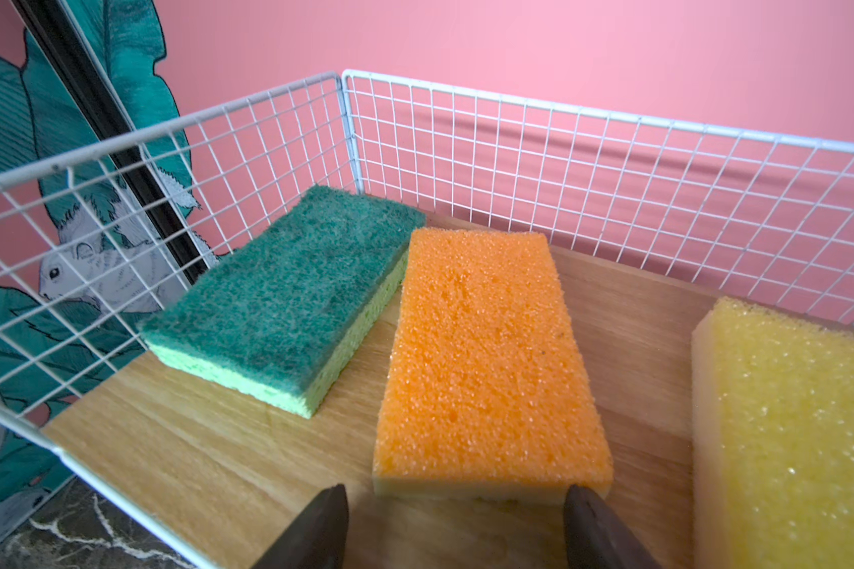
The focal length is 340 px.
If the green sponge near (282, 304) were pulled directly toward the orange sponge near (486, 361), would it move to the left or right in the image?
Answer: right
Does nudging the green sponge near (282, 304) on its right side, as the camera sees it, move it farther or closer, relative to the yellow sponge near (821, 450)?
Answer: farther
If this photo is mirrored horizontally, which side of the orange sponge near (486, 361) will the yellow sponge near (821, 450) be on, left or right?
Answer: left
